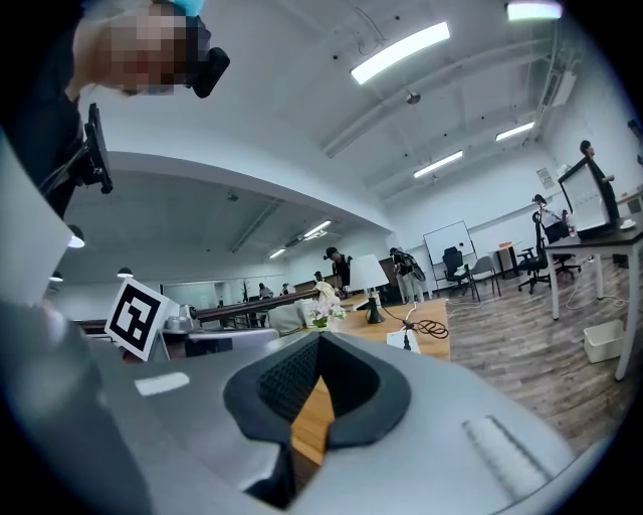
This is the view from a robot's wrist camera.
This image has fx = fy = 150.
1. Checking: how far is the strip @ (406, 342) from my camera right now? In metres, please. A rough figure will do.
approximately 0.3 metres
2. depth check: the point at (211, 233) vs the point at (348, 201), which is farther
the point at (211, 233)
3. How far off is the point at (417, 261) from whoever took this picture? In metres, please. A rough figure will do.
approximately 3.9 metres
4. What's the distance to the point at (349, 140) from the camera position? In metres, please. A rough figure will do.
approximately 2.3 metres
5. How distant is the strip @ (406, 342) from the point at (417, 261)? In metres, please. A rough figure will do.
approximately 4.3 metres
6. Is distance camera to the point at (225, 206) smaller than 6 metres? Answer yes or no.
yes
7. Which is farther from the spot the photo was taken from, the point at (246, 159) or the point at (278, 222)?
the point at (278, 222)
